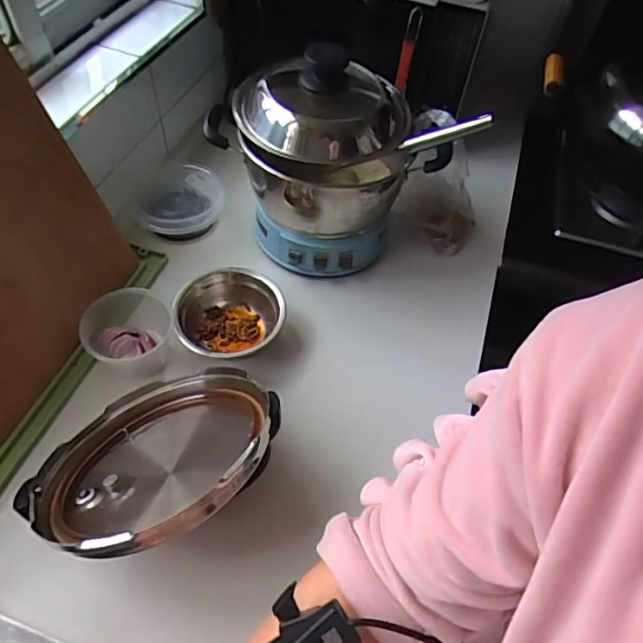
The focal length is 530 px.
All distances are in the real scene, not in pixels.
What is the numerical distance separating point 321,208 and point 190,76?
49.3 centimetres

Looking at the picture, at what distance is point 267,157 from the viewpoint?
69.2 cm

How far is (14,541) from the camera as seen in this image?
0.580 m

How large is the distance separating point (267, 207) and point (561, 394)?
2.001 ft

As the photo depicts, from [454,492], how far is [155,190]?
0.720 metres

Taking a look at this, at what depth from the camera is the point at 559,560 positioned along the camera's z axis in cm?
24.1

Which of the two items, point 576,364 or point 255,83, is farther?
point 255,83

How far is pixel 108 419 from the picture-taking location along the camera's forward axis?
642 mm

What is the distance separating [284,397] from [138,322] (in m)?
0.222

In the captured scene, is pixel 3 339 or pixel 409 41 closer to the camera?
pixel 3 339

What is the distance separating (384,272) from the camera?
2.712ft

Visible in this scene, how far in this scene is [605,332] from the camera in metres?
0.229

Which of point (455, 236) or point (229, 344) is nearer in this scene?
point (229, 344)

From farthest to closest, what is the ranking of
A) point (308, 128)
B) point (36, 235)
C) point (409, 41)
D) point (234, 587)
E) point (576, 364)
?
point (409, 41) → point (308, 128) → point (36, 235) → point (234, 587) → point (576, 364)

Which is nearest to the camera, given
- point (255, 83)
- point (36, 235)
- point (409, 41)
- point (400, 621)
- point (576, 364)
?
point (576, 364)

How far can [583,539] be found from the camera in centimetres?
23.0

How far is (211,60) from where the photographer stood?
3.295 feet

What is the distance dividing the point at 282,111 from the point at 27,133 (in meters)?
0.304

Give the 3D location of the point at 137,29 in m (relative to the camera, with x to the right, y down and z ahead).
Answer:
(-0.292, -0.462, 0.843)

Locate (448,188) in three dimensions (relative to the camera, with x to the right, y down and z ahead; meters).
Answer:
(0.197, -0.206, 0.823)

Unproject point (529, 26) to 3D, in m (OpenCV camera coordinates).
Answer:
(0.375, -0.533, 0.960)

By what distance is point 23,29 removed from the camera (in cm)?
69.3

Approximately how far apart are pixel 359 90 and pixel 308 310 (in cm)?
33.0
